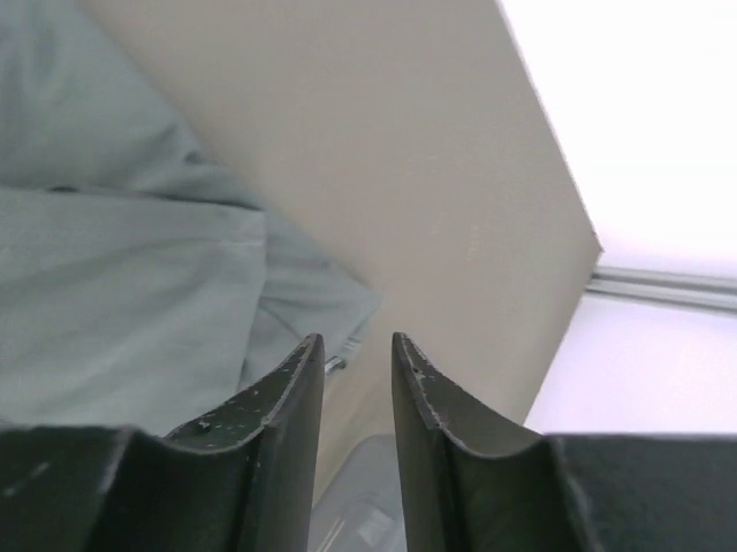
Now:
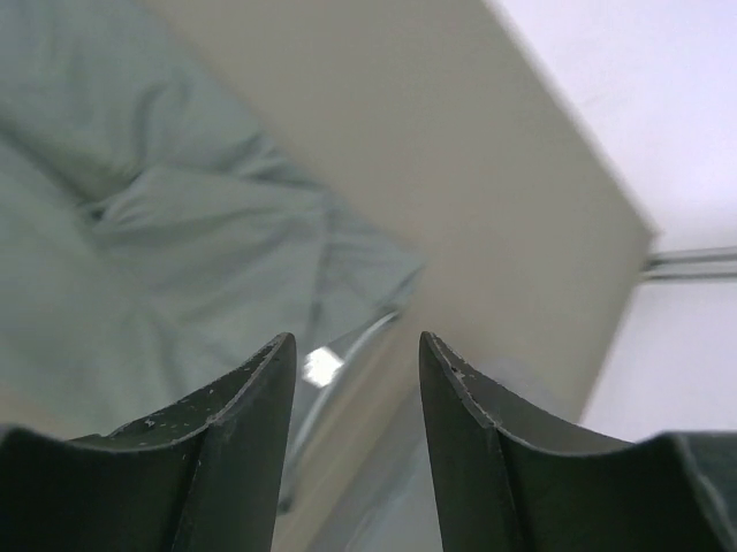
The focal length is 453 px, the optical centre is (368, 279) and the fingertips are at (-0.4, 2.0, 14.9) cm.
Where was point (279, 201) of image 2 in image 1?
[203, 227]
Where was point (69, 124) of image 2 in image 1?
out of view
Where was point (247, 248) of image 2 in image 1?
[152, 297]
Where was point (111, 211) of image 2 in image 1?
out of view
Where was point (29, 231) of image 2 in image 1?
out of view
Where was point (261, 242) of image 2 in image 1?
[174, 286]
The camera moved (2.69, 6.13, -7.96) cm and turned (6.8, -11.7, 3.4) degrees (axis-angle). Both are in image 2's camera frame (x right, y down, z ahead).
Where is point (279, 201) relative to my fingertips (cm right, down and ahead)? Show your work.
Match in image 1: (203, 227)
Lens distortion: small
With the camera's turn undone = (203, 227) rotated by (-6.8, 11.7, -3.4) degrees = (301, 289)
Disparity in y = 289 - 201 = 88 px
Pixels from centre = 289 - 279 = 10 px
Depth = (focal length × move down - pixels from centre × move ahead) / disparity = (453 × 6.13 - 10 × (-7.96)) / 88 = (2776.89 - (-79.6)) / 88 = 2856.49 / 88 = 32.5 cm
Right of the camera = (x - centre x) × depth / focal length = (279 - 368) × 32.5 / 453 = -6.4 cm
Down from the camera = (y - centre y) × depth / focal length = (201 - 279) × 32.5 / 453 = -5.6 cm
Offset = (right, down, depth) - fingertips = (-6.4, -5.6, 32.5) - (-0.4, 2.0, 14.9) = (-6.0, -7.6, 17.6) cm
If I closed now, would that point be between the fingertips? no
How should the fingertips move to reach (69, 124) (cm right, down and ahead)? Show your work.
Match in image 1: out of view, so can't triangulate
Estimated depth ≈ 26.4 cm
Right of the camera ≈ -17.7 cm
Down from the camera ≈ -9.2 cm
Offset = (right, down, depth) - fingertips = (-17.7, -9.2, 26.4) - (-0.4, 2.0, 14.9) = (-17.3, -11.2, 11.5) cm
If I closed now, would that point be between the fingertips? no
